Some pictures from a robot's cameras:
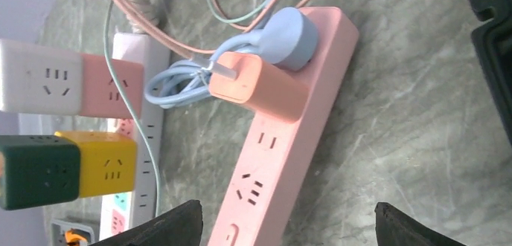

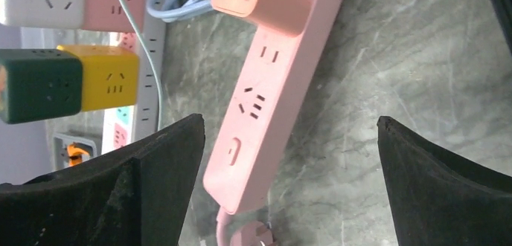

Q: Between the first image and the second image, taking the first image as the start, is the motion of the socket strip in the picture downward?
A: No.
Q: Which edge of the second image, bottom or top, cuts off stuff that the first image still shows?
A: Top.
